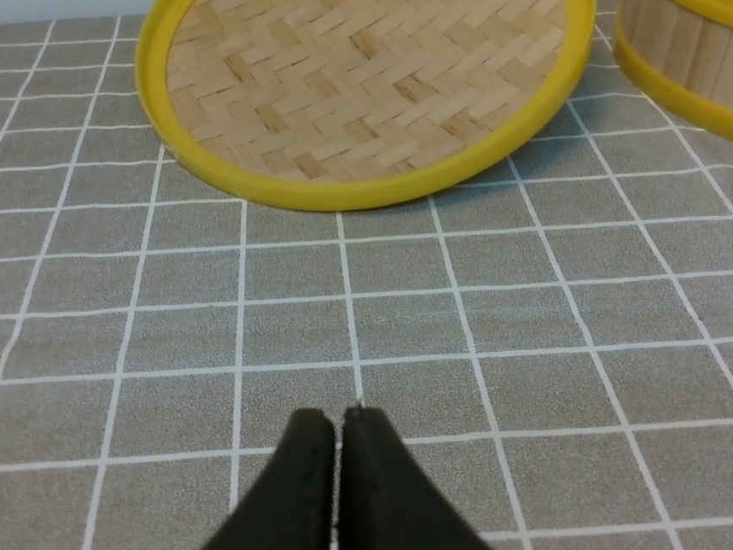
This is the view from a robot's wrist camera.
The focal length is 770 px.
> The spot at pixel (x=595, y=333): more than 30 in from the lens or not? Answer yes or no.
No.
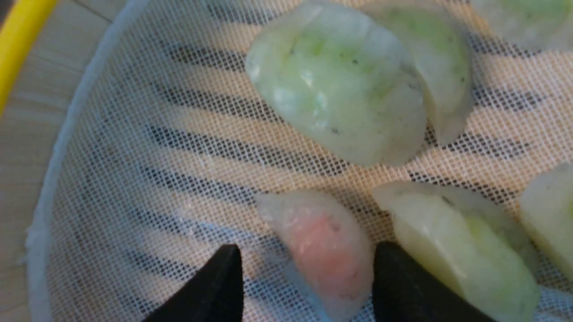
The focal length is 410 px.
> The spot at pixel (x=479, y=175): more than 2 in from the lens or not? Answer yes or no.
Yes.
